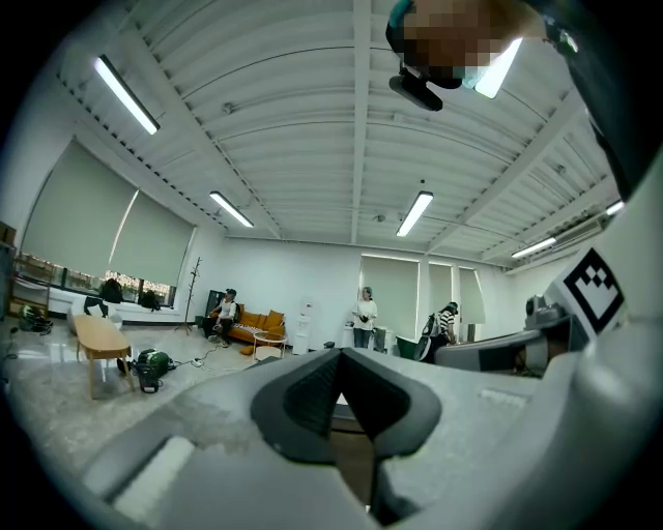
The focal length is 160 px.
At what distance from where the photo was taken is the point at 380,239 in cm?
339.0

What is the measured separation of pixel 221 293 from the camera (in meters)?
3.182

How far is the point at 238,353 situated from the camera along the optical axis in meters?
2.261

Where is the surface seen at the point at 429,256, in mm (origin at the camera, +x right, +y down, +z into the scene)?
(2314, -324, 3487)

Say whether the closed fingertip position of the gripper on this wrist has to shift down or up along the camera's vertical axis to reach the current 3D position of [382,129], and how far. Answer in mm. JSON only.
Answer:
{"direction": "up", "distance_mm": 1383}

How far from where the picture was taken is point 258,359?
7.036 feet

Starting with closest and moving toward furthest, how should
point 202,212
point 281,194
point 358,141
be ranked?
point 358,141 → point 281,194 → point 202,212

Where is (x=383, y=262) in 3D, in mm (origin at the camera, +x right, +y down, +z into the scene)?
(1137, -161, 3546)

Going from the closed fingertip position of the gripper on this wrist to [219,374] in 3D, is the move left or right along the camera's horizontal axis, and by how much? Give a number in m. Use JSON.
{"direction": "left", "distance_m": 1.456}

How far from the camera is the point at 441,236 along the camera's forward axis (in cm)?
268.2

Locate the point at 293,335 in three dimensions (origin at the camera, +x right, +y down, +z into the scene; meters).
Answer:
(-0.911, 1.470, 3.219)

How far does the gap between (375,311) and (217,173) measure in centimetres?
330.1

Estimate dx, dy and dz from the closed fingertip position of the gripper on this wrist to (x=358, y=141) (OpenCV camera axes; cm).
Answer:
(21.7, -126.6, 111.1)

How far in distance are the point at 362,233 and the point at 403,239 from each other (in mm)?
953

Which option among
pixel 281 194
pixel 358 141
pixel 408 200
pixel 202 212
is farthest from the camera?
pixel 202 212

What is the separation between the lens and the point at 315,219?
3003 millimetres

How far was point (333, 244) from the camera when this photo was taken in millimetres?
3674

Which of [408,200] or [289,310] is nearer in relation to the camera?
[408,200]

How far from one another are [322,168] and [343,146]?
41.6 centimetres

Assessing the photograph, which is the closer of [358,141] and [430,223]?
[358,141]

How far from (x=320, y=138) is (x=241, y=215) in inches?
72.84

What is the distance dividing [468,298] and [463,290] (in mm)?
253

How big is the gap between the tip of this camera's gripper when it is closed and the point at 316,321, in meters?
3.360

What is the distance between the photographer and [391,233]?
3.119 metres

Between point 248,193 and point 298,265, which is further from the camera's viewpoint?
point 298,265

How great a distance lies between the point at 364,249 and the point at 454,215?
2.002 meters

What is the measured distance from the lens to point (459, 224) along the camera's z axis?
6.599 feet
